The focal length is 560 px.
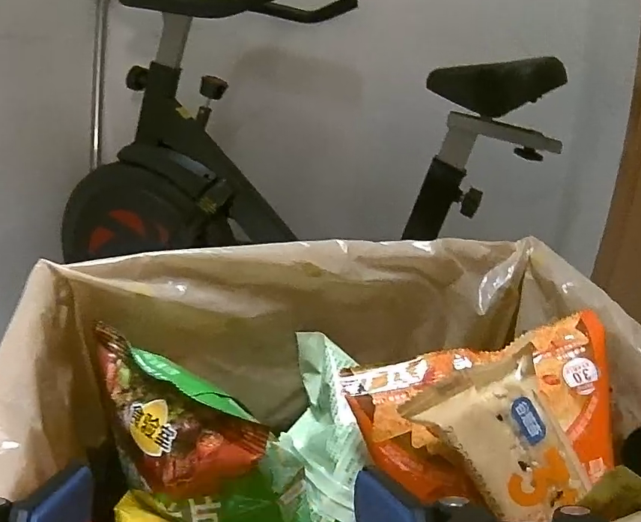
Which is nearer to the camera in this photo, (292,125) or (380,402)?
(380,402)

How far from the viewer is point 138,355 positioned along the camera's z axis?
28.2cm

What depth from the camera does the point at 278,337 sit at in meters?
0.32

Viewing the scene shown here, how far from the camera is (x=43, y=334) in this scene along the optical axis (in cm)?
22.2

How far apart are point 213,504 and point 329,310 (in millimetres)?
131

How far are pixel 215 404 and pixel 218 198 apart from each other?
90.4 cm

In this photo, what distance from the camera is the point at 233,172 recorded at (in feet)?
3.72

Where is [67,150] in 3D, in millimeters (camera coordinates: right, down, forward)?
(-645, -307, 1349)

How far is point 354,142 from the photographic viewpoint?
1313 millimetres

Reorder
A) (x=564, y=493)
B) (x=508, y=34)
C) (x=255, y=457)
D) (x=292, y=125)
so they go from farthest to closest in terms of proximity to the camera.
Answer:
(x=292, y=125) > (x=508, y=34) > (x=255, y=457) > (x=564, y=493)

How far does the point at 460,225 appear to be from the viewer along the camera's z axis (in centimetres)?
127.9

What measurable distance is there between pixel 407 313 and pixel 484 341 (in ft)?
0.18

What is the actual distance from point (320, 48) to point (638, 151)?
856 millimetres

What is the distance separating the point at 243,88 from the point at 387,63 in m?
0.36

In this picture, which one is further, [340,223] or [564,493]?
[340,223]

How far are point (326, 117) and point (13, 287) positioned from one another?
86.5 cm

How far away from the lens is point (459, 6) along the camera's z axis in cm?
113.9

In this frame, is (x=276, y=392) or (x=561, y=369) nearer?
(x=561, y=369)

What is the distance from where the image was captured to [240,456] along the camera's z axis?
239 millimetres

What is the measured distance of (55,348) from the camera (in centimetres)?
23.6

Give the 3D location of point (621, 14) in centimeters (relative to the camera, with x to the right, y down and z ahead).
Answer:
(66.7, -55.0, 101.2)

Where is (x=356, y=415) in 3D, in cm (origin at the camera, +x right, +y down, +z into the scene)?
(1.7, 6.9, 24.9)

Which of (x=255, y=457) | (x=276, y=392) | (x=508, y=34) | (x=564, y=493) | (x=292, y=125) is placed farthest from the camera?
(x=292, y=125)
